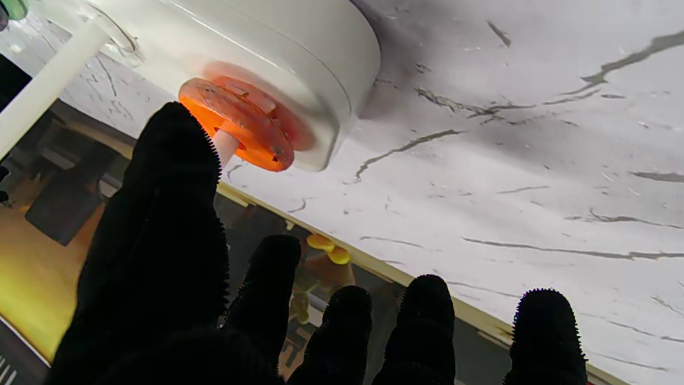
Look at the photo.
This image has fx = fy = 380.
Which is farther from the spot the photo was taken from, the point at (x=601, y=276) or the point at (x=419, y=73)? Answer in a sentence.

The point at (x=601, y=276) is deeper.

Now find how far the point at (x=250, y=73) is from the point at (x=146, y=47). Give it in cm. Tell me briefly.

Estimated: 5.7cm.

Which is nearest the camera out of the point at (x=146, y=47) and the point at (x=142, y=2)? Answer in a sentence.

The point at (x=142, y=2) is nearer.

